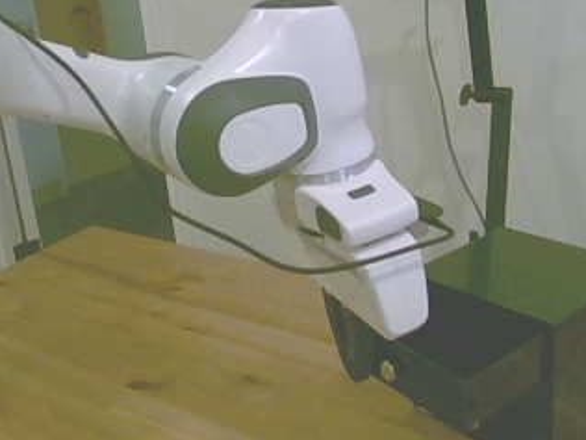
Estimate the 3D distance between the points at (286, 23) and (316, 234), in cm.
17.8
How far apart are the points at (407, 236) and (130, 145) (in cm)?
23.0
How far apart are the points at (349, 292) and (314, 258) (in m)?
0.058
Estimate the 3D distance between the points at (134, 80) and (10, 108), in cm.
10.4
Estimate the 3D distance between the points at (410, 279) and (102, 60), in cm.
29.1
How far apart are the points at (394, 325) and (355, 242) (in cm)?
7.1
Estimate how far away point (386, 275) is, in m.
0.534
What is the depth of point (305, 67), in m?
0.534
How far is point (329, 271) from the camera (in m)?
0.618
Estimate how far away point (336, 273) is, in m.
0.604
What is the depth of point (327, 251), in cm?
61.6
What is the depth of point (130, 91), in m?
0.593
